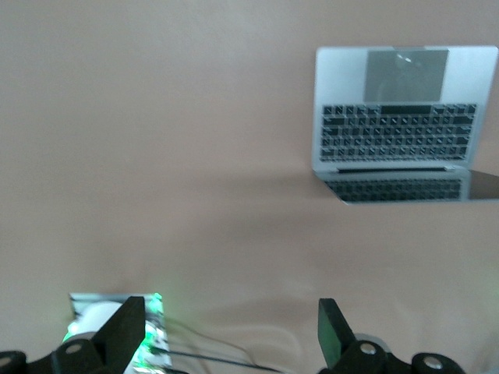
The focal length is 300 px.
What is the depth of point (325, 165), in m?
0.56
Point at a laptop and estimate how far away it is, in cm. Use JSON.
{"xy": [399, 112], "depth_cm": 52.7}
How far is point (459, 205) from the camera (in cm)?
59.2
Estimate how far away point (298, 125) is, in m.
0.54
